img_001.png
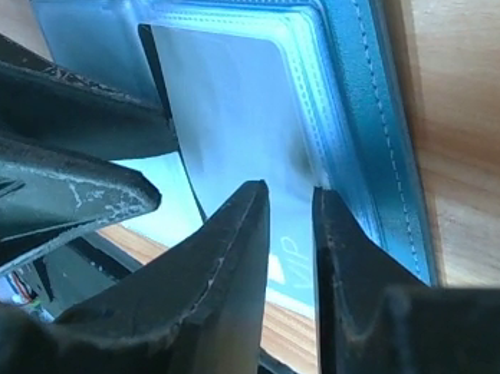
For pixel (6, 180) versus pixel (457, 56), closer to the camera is pixel (457, 56).
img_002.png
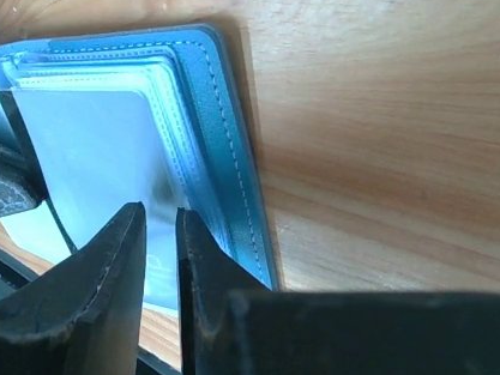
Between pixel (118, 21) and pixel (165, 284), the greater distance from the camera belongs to pixel (165, 284).
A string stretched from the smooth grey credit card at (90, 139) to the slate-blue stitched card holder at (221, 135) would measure 4.4 centimeters.
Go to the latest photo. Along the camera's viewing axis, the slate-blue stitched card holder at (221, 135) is 12.7 centimeters out.
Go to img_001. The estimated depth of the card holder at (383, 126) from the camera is 12.6 centimeters.
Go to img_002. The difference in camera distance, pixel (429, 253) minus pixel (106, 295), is 3.4 centimeters.
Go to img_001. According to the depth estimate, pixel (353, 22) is 11.6 centimeters from the camera.
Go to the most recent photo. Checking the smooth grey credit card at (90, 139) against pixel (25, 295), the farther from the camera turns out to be the smooth grey credit card at (90, 139).
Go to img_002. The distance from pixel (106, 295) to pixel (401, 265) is 7.0 centimeters.
